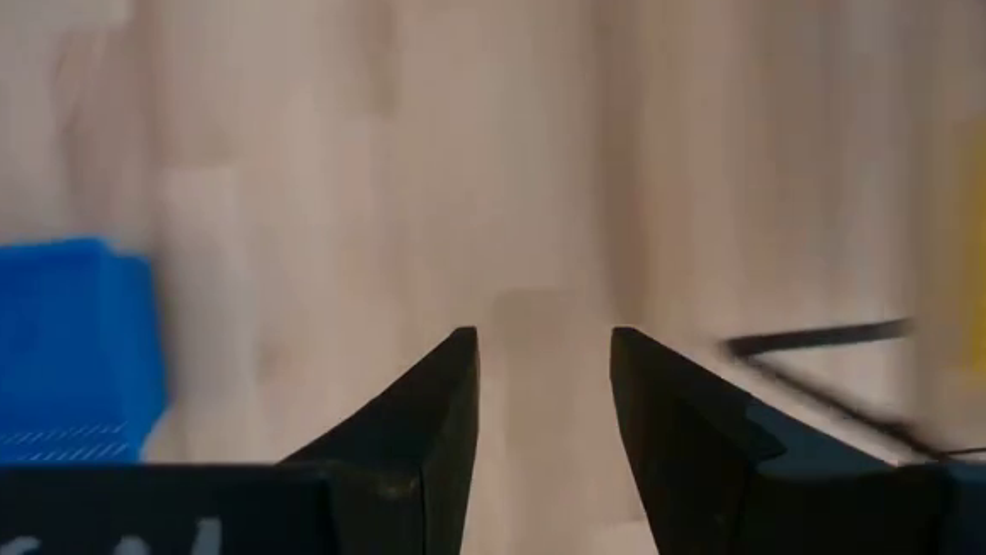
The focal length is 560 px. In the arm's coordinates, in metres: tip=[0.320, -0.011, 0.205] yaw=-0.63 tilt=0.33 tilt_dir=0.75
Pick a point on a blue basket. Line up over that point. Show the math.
Blue basket: pixel (60, 348)
Where the gripper would land: (494, 274)
Offset right in the image ≈ -0.244 m
Offset up in the image ≈ -0.042 m
Image right, in the arm's axes = (cos(yaw), sin(yaw)) = (cos(-0.63), sin(-0.63)) = (0.808, -0.589)
Image up, in the arm's axes = (-sin(yaw), cos(yaw)) = (0.589, 0.808)
Move = offset right × image right + offset up × image up = -0.244 × (0.808, -0.589) + (-0.042) × (0.589, 0.808) = (-0.222, 0.110) m
Goal = tip + move = (0.320, -0.011) + (-0.222, 0.110) = (0.098, 0.099) m
Distance to move = √((-0.222)² + 0.110²) = 0.248 m
Already lined up (within 0.02 m)? 0.248 ≥ 0.02, so no
